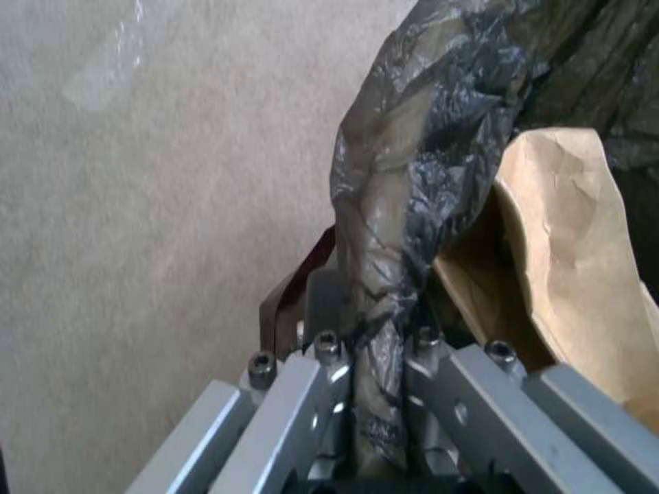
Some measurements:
I need to know which is nearer the camera, point 337,70 or point 27,184. Use a full sentence. Answer: Between point 337,70 and point 27,184, the one that comes first in depth is point 27,184.
What's the distance from my viewpoint to point 116,383 in mm? Use a full sentence. Answer: In this image, the depth of point 116,383 is roughly 370mm.
Tell me the distance from the camera to point 17,174. Use mm. Use a full sentence. Answer: Point 17,174 is at a depth of 369mm.
Does point 233,133 lie beyond 600mm of the camera? (Y/N) Answer: N.
For this image, determine the depth of point 223,274. Use mm. Use a full sentence. Answer: The camera is separated from point 223,274 by 431mm.
Work out how far point 226,328 is from the camera's viewpoint. Use mm. Use a full sentence. Answer: In camera coordinates, point 226,328 has a depth of 418mm.
Find the distance between point 337,70 and point 27,184. Use mm. Use a full sentence. Answer: The Euclidean distance from point 337,70 to point 27,184 measures 422mm.
